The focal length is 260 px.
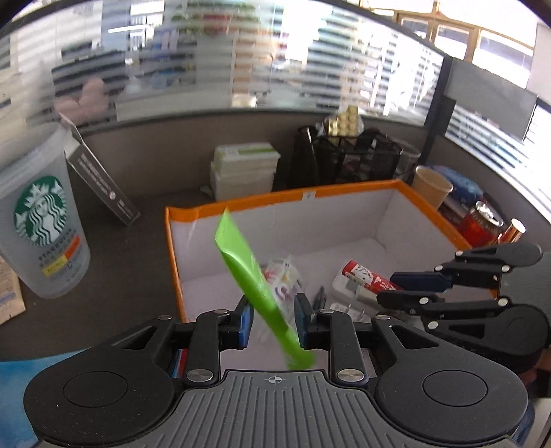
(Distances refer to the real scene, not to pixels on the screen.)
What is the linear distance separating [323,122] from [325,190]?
224mm

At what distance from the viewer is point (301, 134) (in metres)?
0.375

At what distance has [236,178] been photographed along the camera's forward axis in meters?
0.377

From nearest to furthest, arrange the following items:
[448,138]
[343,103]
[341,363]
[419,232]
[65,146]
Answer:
[341,363] → [65,146] → [419,232] → [343,103] → [448,138]

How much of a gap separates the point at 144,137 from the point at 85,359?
0.353 m

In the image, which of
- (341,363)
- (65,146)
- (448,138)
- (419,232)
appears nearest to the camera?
(341,363)

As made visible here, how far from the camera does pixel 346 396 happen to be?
5.2cm

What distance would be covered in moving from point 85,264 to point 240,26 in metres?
0.383

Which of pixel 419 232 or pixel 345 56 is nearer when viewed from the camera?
pixel 419 232

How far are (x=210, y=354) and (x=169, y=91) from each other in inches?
14.16

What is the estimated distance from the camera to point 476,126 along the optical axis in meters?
0.429

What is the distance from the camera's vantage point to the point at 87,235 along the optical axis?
0.989 feet

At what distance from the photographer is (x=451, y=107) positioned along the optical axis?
0.471 m

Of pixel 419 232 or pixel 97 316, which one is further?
pixel 419 232

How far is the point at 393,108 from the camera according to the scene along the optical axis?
18.43 inches

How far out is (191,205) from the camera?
38.0 centimetres

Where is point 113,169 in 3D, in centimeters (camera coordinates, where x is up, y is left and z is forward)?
(10.6, 25.0, 32.8)

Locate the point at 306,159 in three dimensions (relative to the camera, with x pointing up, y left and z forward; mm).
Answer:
(124, -48, 391)

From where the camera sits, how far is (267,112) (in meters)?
0.379

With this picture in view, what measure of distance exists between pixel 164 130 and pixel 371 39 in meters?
0.393

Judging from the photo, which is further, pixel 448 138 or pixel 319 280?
pixel 448 138

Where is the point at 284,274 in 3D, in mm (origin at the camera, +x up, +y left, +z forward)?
(-34, -7, 240)

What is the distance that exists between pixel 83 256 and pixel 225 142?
0.269 m
